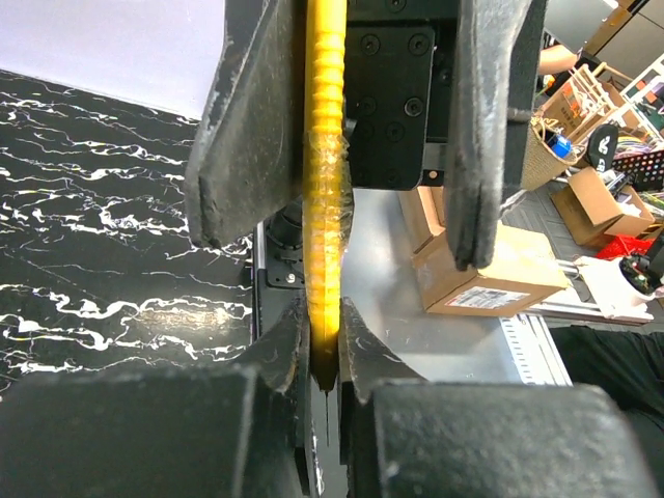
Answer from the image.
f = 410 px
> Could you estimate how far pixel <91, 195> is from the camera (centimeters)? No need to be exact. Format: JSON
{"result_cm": 57}
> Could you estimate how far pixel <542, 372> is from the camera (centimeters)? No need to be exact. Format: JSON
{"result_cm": 74}
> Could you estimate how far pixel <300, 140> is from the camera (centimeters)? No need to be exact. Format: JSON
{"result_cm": 11}
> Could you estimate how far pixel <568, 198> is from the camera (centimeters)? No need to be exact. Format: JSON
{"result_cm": 290}
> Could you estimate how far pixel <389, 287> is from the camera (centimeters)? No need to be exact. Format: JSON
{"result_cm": 70}
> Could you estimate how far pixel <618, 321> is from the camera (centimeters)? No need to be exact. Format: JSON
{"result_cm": 90}
